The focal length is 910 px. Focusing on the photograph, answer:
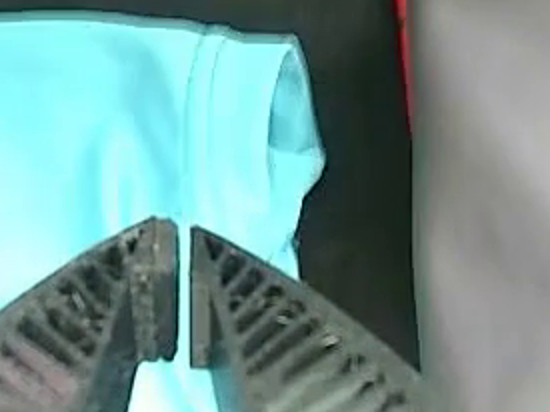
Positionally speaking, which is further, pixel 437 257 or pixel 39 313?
pixel 437 257

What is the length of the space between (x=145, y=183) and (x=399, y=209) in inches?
3.29

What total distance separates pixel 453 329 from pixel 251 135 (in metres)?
0.09

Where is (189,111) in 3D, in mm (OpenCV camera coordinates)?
(-27, -30, 283)

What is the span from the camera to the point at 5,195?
282mm

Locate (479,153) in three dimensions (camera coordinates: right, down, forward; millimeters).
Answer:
(54, -14, 245)

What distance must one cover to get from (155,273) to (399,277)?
0.624 ft

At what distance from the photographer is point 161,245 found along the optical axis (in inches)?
5.03

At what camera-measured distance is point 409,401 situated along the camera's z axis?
9.8cm

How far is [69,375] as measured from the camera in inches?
3.93

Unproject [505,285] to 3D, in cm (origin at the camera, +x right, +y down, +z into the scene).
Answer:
(5.9, 2.0, 24.3)

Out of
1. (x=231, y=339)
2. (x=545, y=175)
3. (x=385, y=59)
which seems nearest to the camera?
(x=231, y=339)

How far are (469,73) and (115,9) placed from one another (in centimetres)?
11.9

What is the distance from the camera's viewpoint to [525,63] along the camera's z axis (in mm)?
246

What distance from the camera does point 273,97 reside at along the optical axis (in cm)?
29.0

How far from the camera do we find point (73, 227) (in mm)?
282

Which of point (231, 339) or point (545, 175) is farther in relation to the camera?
point (545, 175)

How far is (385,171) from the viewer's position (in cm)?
30.2

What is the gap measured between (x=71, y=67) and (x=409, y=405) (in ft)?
0.70

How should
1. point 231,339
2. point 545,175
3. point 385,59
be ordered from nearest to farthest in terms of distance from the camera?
point 231,339
point 545,175
point 385,59

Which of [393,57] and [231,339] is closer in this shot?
[231,339]

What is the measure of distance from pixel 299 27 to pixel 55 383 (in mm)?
218

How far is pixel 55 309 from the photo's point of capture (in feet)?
0.36
